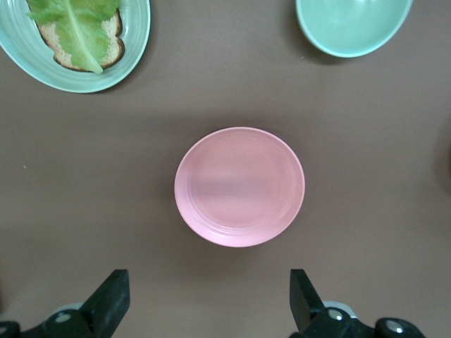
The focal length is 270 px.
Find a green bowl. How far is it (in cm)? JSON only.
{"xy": [347, 28], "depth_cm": 35.8}
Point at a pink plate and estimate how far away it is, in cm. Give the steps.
Pixel: (240, 183)
Edges: (175, 187), (304, 187)
Size in pixels = 304 - 175 = 129 px
Real size: about 19.9 cm
Distance from the camera = focal length * real size / size in pixels = 270 * 19.9 / 129 = 41.7 cm
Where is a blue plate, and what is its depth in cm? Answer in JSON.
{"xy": [21, 40], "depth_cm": 35.0}
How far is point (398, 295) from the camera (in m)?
0.522
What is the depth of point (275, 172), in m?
0.430
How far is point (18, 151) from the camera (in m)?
0.412
